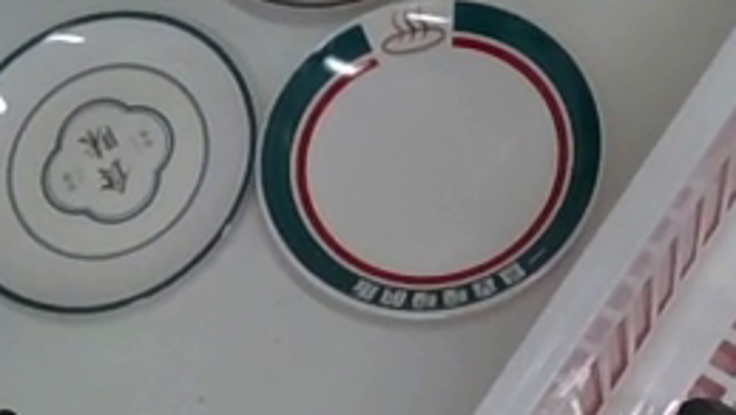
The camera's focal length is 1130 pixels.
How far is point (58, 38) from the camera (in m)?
0.65
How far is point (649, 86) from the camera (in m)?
0.58
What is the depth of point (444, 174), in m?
0.58
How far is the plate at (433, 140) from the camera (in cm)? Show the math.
True size ~ 17.6 cm
Edge pixels: (262, 159), (601, 159)
Size in the image = 601 - 262 = 339 px
Depth = focal length * true size / size in the image = 1130 * 17.6 / 339 = 58.7 cm
